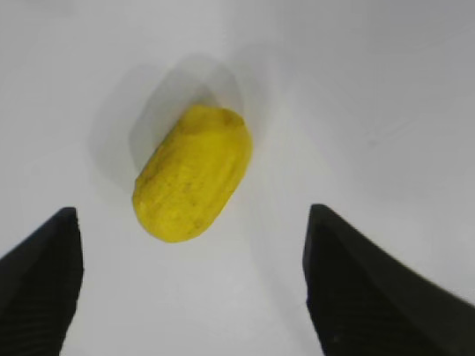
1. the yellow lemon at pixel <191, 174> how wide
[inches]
1.6 inches
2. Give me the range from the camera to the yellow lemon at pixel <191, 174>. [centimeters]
19.2 centimeters
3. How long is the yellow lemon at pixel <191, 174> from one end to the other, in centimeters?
6.9 centimeters
